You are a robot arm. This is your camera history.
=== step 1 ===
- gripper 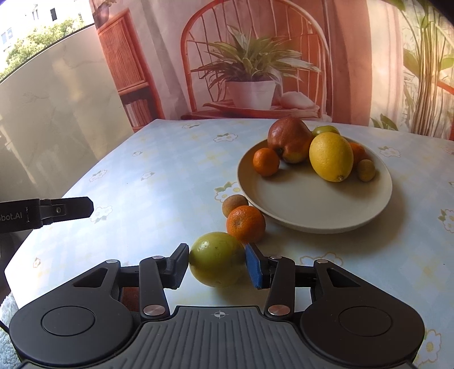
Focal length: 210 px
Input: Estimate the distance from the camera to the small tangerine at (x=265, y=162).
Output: 25.6 cm
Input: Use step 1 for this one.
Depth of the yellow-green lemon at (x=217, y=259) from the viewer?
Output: 12.9 cm
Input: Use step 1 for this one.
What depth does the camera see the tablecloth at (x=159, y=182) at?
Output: 32.8 cm
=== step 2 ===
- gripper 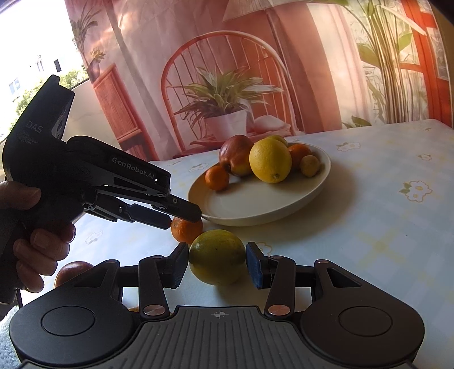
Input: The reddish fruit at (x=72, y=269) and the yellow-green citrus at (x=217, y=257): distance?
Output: 15.1 cm
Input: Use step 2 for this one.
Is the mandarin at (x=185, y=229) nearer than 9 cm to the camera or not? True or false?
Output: false
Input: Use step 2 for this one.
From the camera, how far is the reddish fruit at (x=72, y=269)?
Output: 16.5 cm
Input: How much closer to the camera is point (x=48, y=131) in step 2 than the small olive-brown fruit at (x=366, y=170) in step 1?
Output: 9.4 cm
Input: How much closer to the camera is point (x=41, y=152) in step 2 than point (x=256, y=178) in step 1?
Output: 15.5 cm
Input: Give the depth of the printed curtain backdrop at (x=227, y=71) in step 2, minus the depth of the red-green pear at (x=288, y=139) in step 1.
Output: 25.3 cm
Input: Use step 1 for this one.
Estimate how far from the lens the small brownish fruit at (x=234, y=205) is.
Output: 21.7 cm
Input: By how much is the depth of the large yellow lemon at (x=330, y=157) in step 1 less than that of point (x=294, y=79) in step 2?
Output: 24.6 cm
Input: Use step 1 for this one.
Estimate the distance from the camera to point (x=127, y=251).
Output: 23.1 cm
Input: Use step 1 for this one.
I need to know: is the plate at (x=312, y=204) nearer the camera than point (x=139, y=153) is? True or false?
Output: true
